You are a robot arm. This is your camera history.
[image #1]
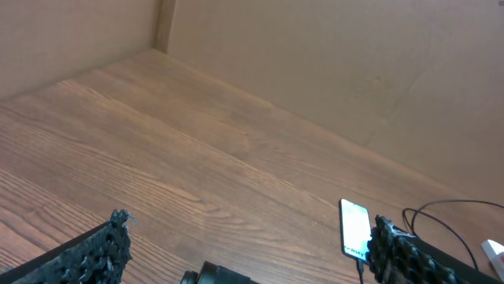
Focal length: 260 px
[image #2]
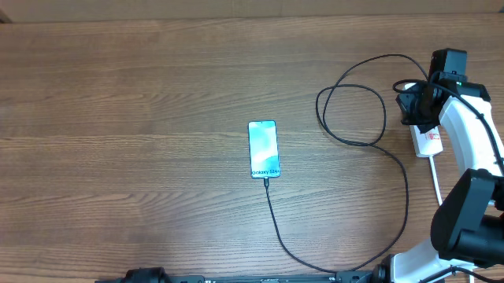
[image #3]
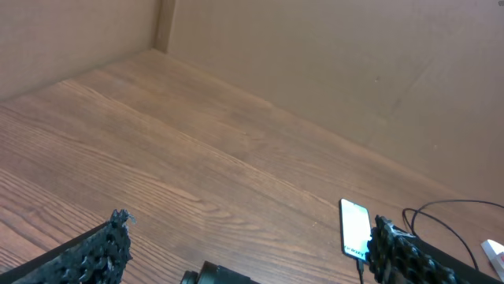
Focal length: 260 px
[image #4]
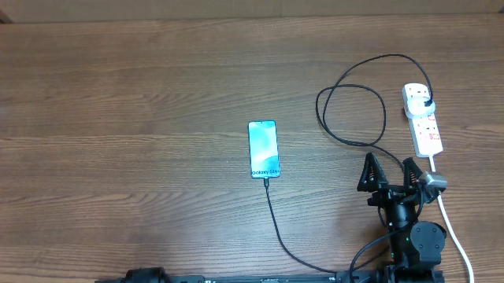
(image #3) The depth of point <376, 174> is 81 cm.
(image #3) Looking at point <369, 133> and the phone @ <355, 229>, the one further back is point <369, 133>.
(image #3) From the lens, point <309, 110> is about 92 cm away.
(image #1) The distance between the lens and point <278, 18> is 80 cm.
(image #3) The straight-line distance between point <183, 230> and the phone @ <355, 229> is 38 cm.
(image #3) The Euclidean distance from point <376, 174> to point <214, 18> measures 73 cm.
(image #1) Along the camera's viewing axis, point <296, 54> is 84 cm out.
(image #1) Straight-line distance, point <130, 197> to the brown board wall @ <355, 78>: 73 cm.
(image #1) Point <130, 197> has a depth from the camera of 46 cm.
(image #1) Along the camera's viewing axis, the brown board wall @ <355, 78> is 83 cm out.
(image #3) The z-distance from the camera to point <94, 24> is 67 cm.
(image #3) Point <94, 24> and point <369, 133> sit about 91 cm from each other.
